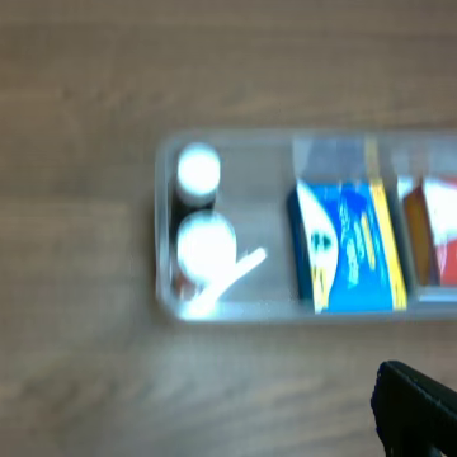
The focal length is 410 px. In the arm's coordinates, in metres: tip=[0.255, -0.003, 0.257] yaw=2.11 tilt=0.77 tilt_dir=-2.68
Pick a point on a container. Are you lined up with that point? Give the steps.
Container: at (271, 158)
Spot straight below the gripper: (150, 365)
Offset right in the picture ≈ 0.092 m
Offset up in the picture ≈ 0.161 m
Picture right, in the arm's axes = (cos(yaw), sin(yaw)) = (cos(2.11), sin(2.11)) = (-0.513, 0.858)
Picture up, in the arm's axes = (-sin(yaw), cos(yaw)) = (-0.858, -0.513)
Move = offset right × picture right + offset up × picture up = 0.092 × (-0.513, 0.858) + 0.161 × (-0.858, -0.513) = (-0.185, -0.004) m
New position = tip + move = (0.255, -0.003) + (-0.185, -0.004) = (0.070, -0.007) m
Distance to move = √((-0.185)² + (-0.004)²) = 0.185 m
Lined up (within 0.02 m)? 0.185 ≥ 0.02, so no
